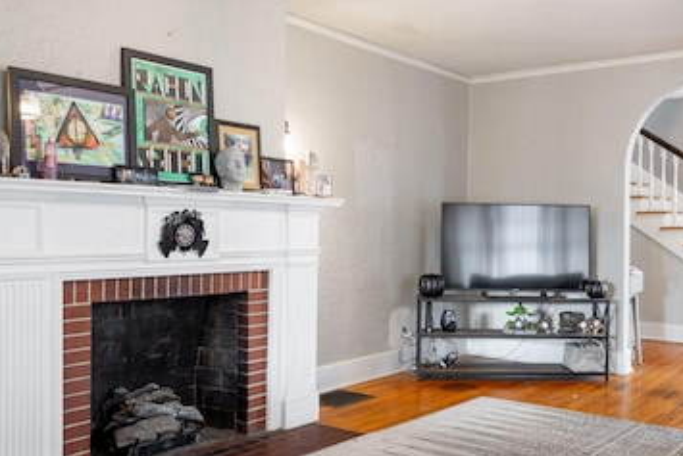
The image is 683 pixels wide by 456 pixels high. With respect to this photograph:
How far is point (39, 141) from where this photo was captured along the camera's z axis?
10.2ft

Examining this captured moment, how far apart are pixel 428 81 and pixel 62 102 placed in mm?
3301

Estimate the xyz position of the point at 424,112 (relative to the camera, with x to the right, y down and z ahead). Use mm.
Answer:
(689, -949, 5770)

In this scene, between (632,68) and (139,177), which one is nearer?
(139,177)

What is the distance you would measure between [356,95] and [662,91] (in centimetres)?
235

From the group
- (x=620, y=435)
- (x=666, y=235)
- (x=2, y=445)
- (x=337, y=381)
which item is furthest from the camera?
(x=666, y=235)

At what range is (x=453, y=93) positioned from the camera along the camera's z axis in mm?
6114

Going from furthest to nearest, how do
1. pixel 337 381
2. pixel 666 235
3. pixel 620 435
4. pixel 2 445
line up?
pixel 666 235 > pixel 337 381 > pixel 620 435 > pixel 2 445

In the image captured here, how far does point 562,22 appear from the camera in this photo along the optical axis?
4478 mm

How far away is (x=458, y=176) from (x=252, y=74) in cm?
266

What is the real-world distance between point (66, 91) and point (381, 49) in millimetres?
2680

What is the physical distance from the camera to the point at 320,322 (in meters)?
4.86

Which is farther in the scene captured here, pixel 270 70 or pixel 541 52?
pixel 541 52

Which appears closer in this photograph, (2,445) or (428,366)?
(2,445)

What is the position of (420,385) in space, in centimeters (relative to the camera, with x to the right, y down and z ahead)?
(58, 114, 504)

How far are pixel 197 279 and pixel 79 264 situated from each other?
621 millimetres

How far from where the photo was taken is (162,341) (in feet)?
12.9

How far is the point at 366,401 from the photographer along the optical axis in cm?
459

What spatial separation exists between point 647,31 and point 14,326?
4113mm

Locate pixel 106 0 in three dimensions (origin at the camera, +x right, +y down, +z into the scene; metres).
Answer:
(-1.06, -1.04, 3.42)

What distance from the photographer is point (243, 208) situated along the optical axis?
3782mm

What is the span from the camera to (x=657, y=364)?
18.7 feet

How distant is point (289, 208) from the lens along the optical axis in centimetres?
401
